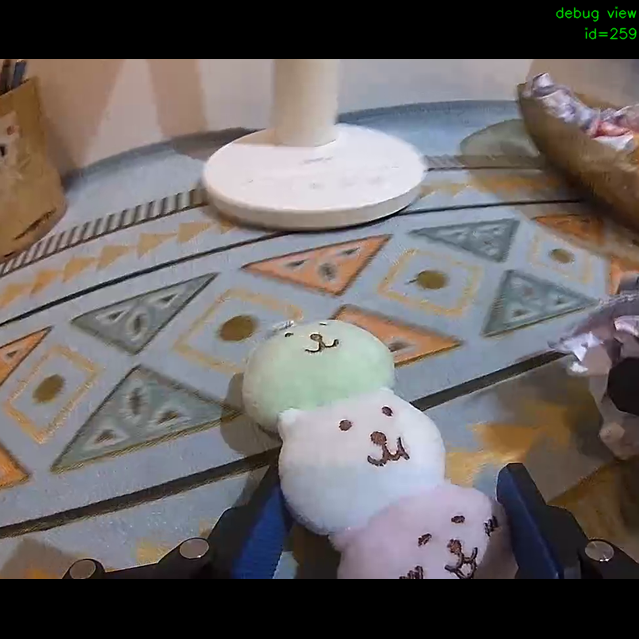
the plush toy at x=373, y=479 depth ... 4 in
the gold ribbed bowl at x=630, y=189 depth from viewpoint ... 8 in
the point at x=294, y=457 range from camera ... 4 in
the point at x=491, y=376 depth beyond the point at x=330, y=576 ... 2 in
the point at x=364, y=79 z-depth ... 13 in
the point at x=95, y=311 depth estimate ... 7 in
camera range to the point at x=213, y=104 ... 12 in
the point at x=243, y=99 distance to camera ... 12 in
